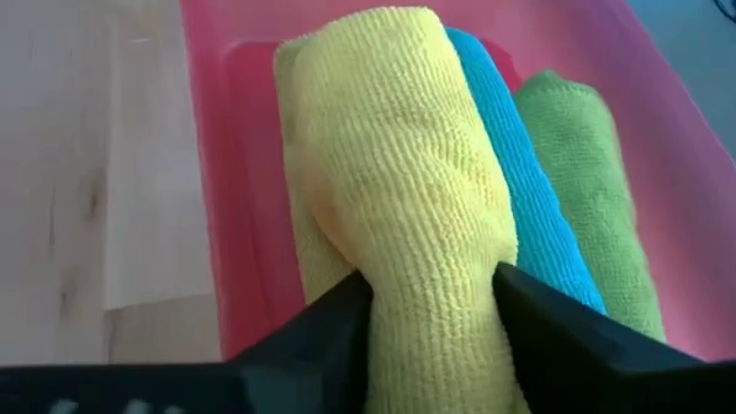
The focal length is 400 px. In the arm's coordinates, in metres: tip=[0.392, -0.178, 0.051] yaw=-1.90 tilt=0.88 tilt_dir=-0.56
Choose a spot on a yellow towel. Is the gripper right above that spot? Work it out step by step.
Yellow towel: pixel (392, 168)
Going straight down, the gripper lands at: (435, 280)
Gap right in the image ≈ -0.020 m
Gap up in the image ≈ 0.018 m
Image right, in the arm's axes = (cos(yaw), sin(yaw)) = (cos(-1.90), sin(-1.90)) = (-0.323, -0.946)
Image up, in the arm's axes = (-sin(yaw), cos(yaw)) = (0.946, -0.323)
Move = gap right · image right + gap up · image up = -0.020 · (-0.323, -0.946) + 0.018 · (0.946, -0.323) = (0.023, 0.013) m
New position = tip + move = (0.392, -0.178) + (0.023, 0.013) = (0.415, -0.165) m
Distance to move = √(0.023² + 0.013²) = 0.026 m
Lined up (within 0.02 m)? 0.026 ≥ 0.02, so no
